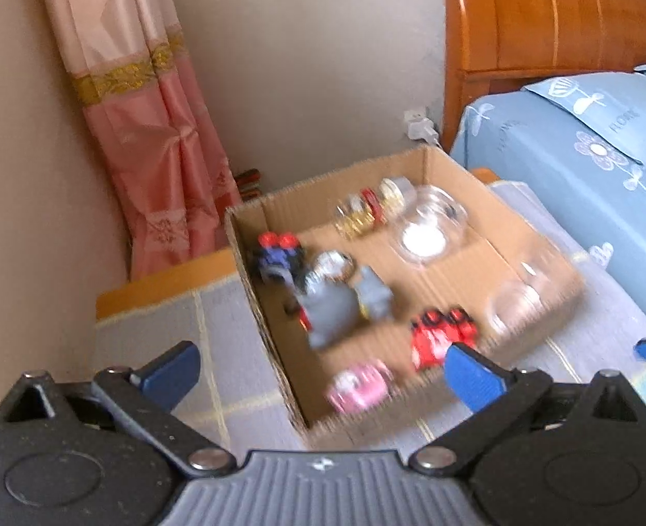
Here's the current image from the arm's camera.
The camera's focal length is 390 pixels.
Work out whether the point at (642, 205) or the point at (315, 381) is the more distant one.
the point at (642, 205)

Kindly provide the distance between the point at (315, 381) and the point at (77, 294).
38 centimetres

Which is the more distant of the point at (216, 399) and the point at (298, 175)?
the point at (298, 175)

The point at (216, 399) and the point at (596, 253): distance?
73 centimetres

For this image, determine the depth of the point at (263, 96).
95 centimetres

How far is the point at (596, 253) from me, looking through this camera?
63 centimetres

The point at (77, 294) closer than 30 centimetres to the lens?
no

